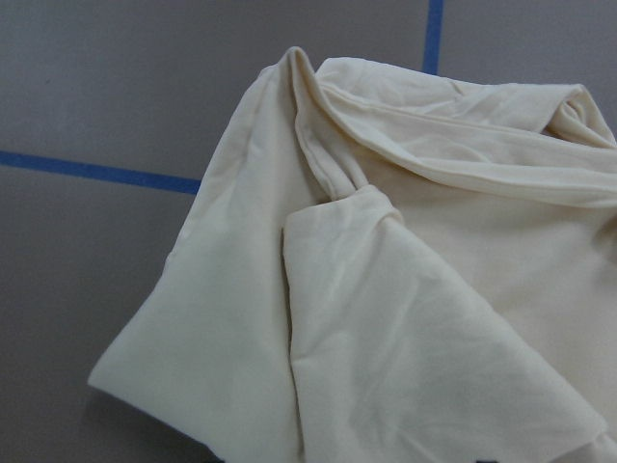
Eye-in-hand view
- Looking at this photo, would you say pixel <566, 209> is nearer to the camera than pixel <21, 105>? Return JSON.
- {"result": true}
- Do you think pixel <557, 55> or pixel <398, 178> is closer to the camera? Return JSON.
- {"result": "pixel <398, 178>"}
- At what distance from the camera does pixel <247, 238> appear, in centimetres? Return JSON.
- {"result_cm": 22.6}
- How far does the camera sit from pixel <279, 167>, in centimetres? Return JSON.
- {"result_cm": 24.2}
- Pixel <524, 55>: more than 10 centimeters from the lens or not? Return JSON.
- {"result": true}
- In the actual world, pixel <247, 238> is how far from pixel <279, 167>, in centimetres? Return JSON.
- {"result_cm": 4.5}
